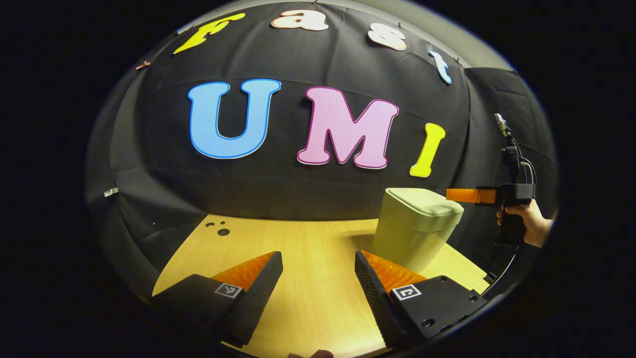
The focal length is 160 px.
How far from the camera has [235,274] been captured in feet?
0.304

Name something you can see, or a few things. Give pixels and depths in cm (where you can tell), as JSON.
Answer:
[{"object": "black cloth wall", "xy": [149, 164]}, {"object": "bin", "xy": [415, 228], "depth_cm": 30.6}]

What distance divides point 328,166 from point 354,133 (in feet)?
0.549

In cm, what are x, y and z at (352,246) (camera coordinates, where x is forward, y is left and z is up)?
(56.1, -12.6, -27.4)

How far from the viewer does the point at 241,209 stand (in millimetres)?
609

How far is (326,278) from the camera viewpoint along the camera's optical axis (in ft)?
1.295

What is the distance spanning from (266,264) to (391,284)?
0.104 metres

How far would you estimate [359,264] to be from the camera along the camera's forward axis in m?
0.127

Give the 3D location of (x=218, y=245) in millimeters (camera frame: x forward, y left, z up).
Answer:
(461, 371, -259)

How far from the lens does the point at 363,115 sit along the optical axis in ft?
1.675

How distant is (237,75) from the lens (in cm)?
36.0

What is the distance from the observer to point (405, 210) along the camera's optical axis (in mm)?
344

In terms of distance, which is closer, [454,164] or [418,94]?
[418,94]

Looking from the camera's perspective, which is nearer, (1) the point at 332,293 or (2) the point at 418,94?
(1) the point at 332,293

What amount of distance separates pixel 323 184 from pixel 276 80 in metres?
0.466

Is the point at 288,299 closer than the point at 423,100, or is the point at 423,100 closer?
the point at 288,299

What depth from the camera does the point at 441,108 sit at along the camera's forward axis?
1.805 ft

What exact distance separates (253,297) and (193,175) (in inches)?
24.22
